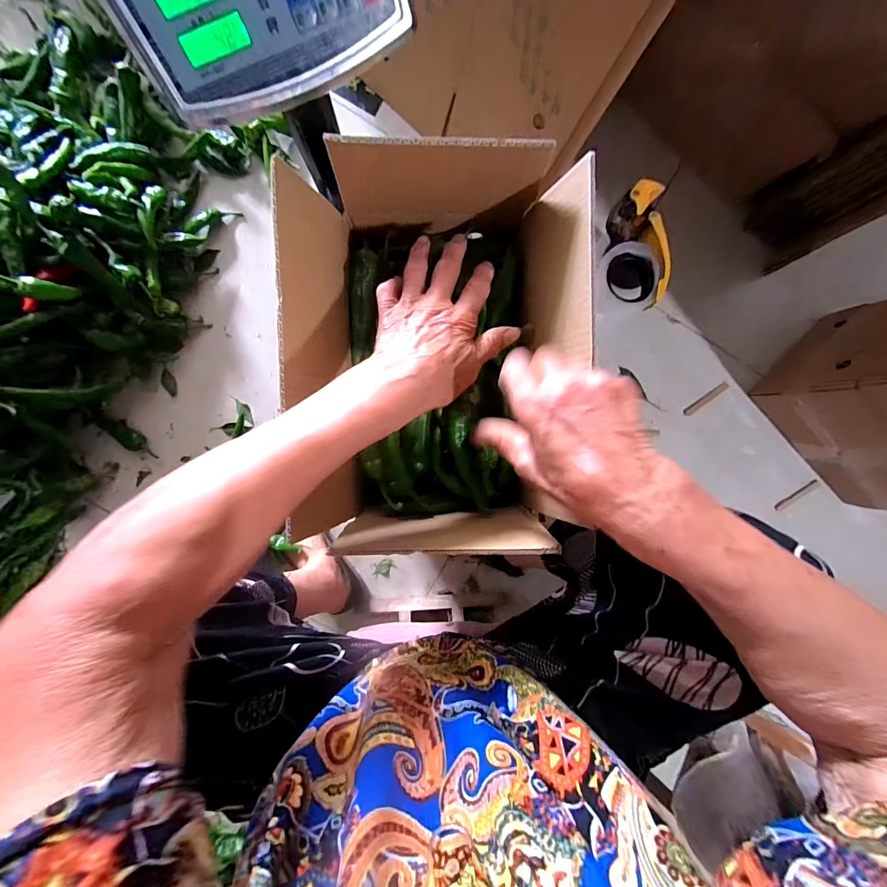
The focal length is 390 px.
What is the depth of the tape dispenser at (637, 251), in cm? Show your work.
Edge pixels: (639, 179), (647, 308)
True span ≈ 19.8 cm
Apparent span = √((647 − 639)² + (308 − 179)²) = 129 px
Depth = focal length × true span / apparent span = 390 × 19.8 / 129 = 59.9 cm
